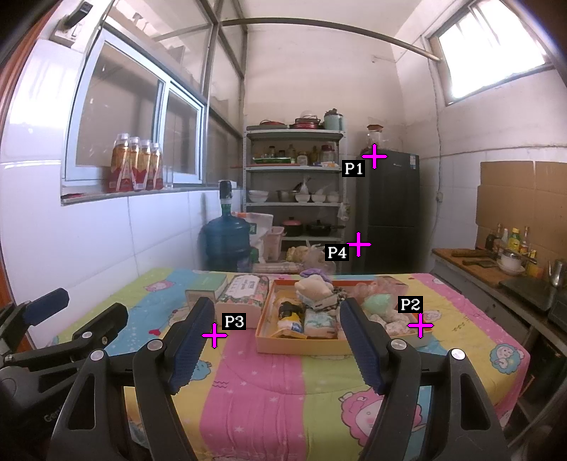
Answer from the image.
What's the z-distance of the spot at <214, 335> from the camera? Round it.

36 centimetres

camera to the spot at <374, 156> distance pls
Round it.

175 centimetres

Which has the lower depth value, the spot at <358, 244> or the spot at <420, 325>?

the spot at <420, 325>

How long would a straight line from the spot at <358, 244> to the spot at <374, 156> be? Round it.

93 centimetres

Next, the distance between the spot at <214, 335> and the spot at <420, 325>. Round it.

38 centimetres

